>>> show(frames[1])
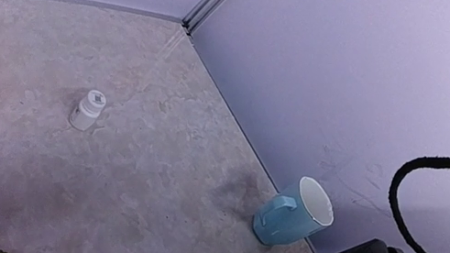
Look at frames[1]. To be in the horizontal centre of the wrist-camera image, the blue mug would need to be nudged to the left.
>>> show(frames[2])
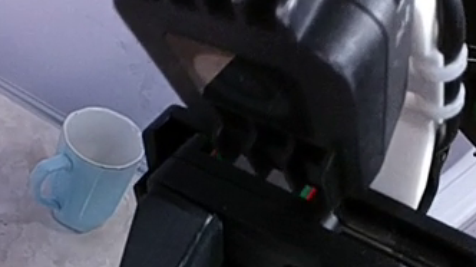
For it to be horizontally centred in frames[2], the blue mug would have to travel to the right.
